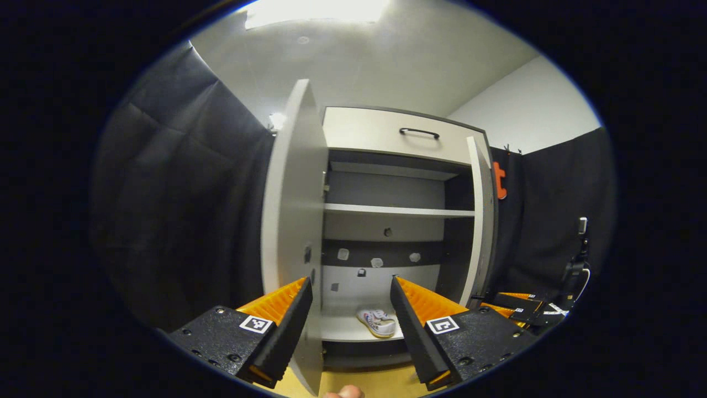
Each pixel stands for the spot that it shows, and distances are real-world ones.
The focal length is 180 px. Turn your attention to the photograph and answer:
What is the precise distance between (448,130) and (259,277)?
45.49 inches

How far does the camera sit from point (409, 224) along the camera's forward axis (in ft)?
2.14

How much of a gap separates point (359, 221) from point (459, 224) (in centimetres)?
37.2

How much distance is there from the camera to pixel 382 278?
621 millimetres

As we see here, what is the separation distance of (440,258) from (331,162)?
607 mm

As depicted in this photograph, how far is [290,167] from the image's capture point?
165 mm

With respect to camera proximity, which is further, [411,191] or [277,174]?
[411,191]

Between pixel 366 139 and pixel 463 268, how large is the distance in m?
0.56

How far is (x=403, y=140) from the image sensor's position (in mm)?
384

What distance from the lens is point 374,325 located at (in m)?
0.44

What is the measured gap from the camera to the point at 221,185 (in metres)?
0.56

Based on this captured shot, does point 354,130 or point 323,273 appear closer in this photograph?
point 354,130

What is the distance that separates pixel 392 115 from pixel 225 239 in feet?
2.59

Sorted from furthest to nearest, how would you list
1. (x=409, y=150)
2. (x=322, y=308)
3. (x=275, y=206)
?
(x=322, y=308) > (x=409, y=150) > (x=275, y=206)

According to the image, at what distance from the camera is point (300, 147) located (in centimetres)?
18.9

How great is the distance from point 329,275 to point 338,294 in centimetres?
10.2

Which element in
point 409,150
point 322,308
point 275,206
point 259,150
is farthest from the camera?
point 259,150

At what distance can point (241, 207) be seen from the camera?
28.38 inches

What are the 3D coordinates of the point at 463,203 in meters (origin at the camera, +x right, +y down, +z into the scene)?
(0.383, 0.005, 0.530)

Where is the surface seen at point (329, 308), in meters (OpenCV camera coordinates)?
(-0.093, 0.478, 0.579)

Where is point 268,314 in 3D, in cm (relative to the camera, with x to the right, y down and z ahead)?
(-5.0, 7.6, 7.6)

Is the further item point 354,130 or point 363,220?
point 363,220

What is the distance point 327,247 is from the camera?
62.3cm
